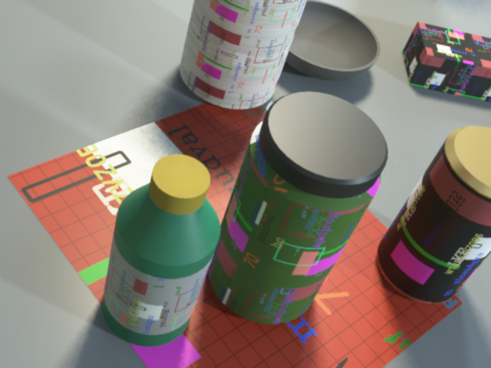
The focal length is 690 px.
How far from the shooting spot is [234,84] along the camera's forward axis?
21.97 inches

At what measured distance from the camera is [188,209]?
347mm

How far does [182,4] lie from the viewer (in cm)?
67.2

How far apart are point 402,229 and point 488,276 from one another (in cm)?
10.5

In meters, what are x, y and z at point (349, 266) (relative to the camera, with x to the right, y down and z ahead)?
(0.076, 0.060, 0.502)

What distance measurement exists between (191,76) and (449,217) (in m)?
0.250

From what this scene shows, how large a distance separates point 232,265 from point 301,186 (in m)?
0.090

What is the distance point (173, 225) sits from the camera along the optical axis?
1.153 feet

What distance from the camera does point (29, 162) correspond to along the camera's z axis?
1.623 feet

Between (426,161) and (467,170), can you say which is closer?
(467,170)

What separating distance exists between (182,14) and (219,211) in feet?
0.799

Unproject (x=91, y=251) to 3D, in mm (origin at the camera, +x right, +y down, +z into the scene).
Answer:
(-103, 45, 457)

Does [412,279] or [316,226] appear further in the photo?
[412,279]

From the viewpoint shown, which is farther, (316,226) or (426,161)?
(426,161)

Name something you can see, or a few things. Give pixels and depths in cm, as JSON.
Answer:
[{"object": "can", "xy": [443, 221], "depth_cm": 43.8}, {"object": "jar", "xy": [295, 205], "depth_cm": 36.1}]

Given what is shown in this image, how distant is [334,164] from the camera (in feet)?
1.171

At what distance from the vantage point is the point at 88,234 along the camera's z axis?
46.5 cm

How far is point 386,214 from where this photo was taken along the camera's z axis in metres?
0.548
